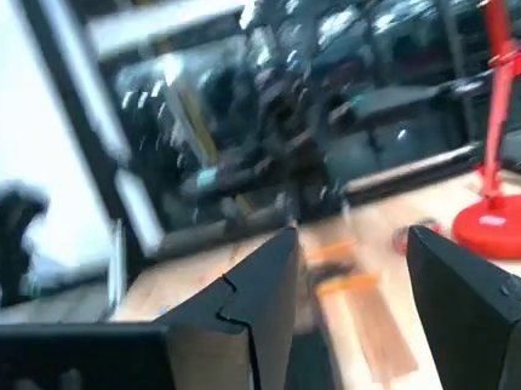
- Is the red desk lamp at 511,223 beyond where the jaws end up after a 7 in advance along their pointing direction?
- yes
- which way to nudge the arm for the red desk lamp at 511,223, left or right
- Looks like right.
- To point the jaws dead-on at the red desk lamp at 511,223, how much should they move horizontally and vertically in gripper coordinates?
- It's 9.0 in to the right and 6.8 in down in the gripper's frame.
